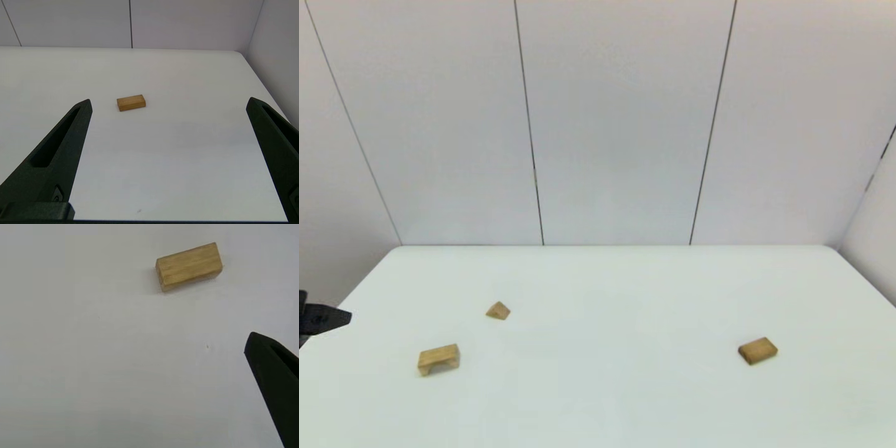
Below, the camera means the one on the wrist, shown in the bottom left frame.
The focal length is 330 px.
Q1. The light-wood arch-notched block near <189, 266> — real length?
Options: 3.1 centimetres | 6.4 centimetres | 9.3 centimetres | 4.4 centimetres
A1. 6.4 centimetres

Q2. how wide the light-wood arch-notched block near <189, 266> is?
Options: 3.2 centimetres | 1.6 centimetres
A2. 3.2 centimetres

Q3. How far away does the light-wood arch-notched block near <189, 266> sit from the point where this was shot?
Options: 32.6 centimetres | 66.2 centimetres
A3. 32.6 centimetres

